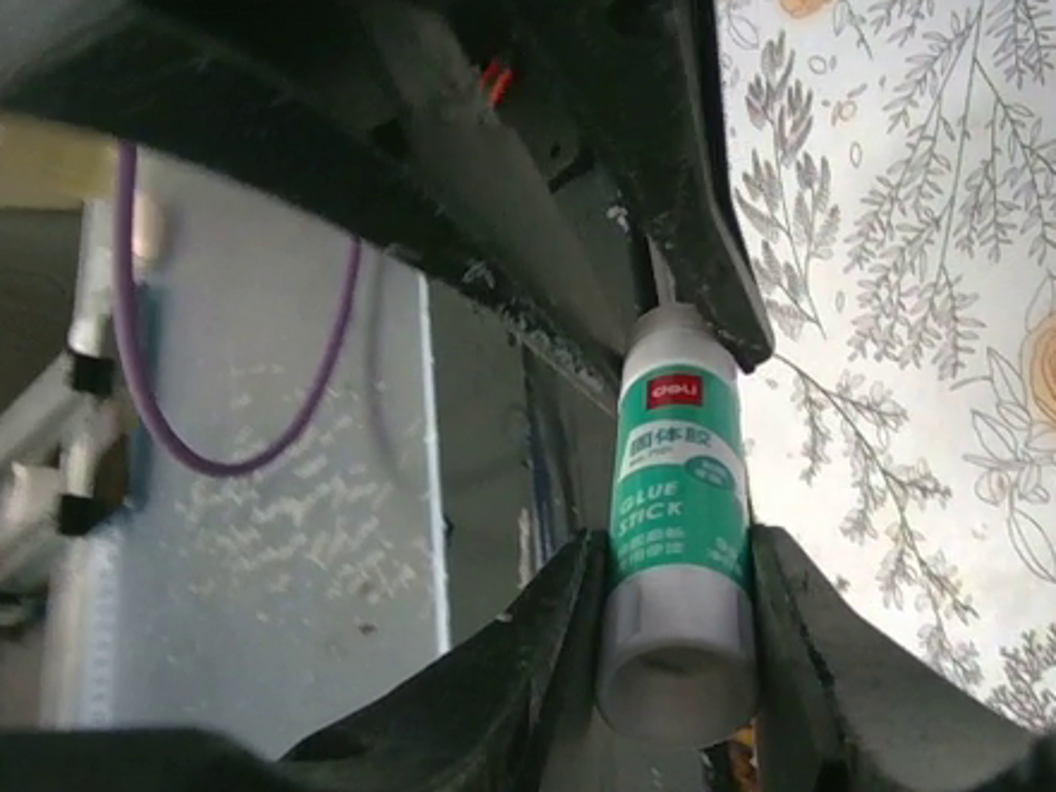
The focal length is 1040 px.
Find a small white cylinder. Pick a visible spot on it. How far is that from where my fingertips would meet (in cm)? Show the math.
Where the fingertips would meet: pixel (679, 548), depth ~ 14.9 cm
Small white cylinder: pixel (678, 678), depth ~ 11.9 cm
Ahead = object depth - fingertip depth = 11.9 - 14.9 = -3.0 cm
Right of the fingertips ~ 0.0 cm
Down from the fingertips ~ 1.1 cm
Straight-line distance = sqrt(ahead**2 + right**2 + down**2) = sqrt((-3.0)**2 + 0.0**2 + 1.1**2) = 3.2 cm
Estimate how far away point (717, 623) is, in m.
0.119
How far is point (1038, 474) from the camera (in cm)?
26.3
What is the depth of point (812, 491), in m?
0.308
